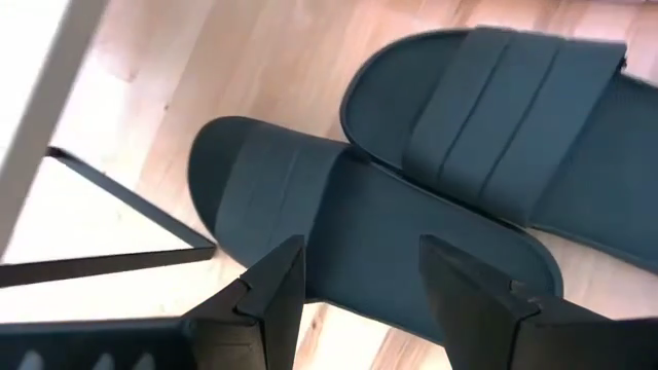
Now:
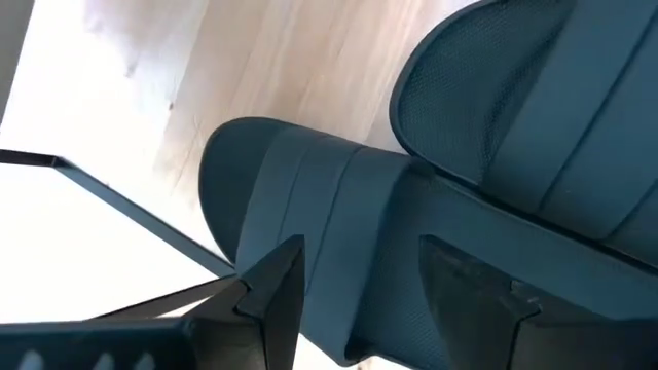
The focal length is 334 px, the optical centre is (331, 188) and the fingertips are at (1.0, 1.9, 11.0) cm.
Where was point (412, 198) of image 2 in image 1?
[353, 179]
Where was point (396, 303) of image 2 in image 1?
[337, 259]
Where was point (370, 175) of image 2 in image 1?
[316, 159]
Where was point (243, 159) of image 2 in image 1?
[224, 150]
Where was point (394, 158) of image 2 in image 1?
[335, 145]
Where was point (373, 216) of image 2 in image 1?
[317, 191]
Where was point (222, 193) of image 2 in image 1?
[205, 179]
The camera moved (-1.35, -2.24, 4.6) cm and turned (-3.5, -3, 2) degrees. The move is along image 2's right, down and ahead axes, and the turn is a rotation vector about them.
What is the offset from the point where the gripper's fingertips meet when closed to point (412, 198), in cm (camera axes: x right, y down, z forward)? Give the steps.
Same point in image 1: (353, 179)
Lens distortion: small
With the camera's turn undone = (353, 179) rotated by (3.5, 3, -2) degrees = (370, 157)
Parallax in x = 370 - 412 = -42 px
Pixels from centre = 370 - 331 = 39 px
Depth = (focal length * move right - pixels from centre * move ahead) / parallax = (334 * (-1.35) - 39 * 4.6) / (-42) = (-450.9 - 179.4) / (-42) = -630.3 / (-42) = 15.0 cm
Right of the camera = (x - centre x) * depth / focal length = (412 - 331) * 15.0 / 334 = 3.6 cm
Down from the camera = (y - centre y) * depth / focal length = (198 - 188) * 15.0 / 334 = 0.4 cm
Offset = (right, down, depth) - fingertips = (3.6, 0.4, 15.0) - (1.0, 1.9, 11.0) = (2.6, -1.5, 4.0) cm
Would the fingertips close on that exact spot? no
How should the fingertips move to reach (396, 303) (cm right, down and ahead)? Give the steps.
Same point in image 1: (337, 259)
Lens distortion: small
With the camera's turn undone = (337, 259) rotated by (3.5, 3, -2) degrees = (356, 238)
Parallax in y = 238 - 303 = -65 px
Pixels from centre = 238 - 188 = 50 px
Depth = (focal length * move down - pixels from centre * move ahead) / parallax = (334 * (-2.24) - 50 * 4.6) / (-65) = (-748.16 - 230) / (-65) = -978.16 / (-65) = 15.0 cm
Right of the camera = (x - centre x) * depth / focal length = (396 - 331) * 15.0 / 334 = 2.9 cm
Down from the camera = (y - centre y) * depth / focal length = (303 - 188) * 15.0 / 334 = 5.2 cm
Offset = (right, down, depth) - fingertips = (2.9, 5.2, 15.0) - (1.0, 1.9, 11.0) = (1.9, 3.3, 4.0) cm
Would the fingertips close on that exact spot? no
